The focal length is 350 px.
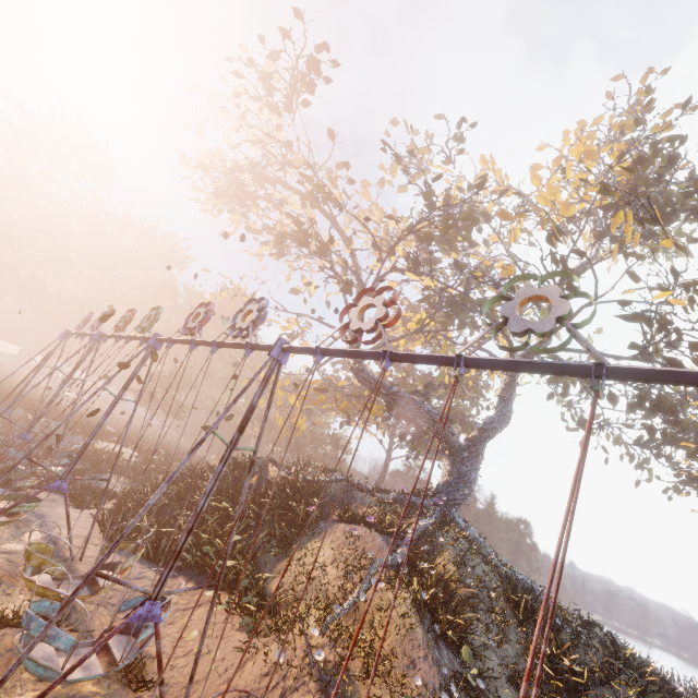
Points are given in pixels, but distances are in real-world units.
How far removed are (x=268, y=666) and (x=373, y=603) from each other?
342cm

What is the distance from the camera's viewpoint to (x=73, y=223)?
6031 cm

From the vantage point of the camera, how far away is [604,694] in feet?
31.9

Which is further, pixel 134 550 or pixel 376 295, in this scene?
pixel 134 550

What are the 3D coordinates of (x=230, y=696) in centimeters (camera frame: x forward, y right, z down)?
(690, -234, 687)

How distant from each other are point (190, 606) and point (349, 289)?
15.2 meters

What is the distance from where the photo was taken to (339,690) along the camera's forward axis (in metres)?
6.94

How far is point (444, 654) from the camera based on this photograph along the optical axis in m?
9.13

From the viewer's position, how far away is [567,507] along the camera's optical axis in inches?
107

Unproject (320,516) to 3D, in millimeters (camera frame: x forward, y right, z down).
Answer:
(14859, -1231, 7128)

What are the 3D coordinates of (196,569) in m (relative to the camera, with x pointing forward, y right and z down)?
(10.63, -4.64, 6.73)

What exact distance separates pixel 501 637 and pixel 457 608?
214cm

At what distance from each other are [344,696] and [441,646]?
355 centimetres

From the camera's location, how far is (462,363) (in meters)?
4.26

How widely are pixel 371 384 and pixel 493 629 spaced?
11.6 meters

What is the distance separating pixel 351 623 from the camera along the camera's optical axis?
951 centimetres

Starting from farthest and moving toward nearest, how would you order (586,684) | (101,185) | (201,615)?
(101,185), (586,684), (201,615)

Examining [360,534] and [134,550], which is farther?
[360,534]

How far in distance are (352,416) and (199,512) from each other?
40.8 m

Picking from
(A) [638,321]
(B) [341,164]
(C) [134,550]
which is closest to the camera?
(C) [134,550]

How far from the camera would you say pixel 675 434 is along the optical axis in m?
27.4

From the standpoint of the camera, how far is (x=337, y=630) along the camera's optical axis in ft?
27.7
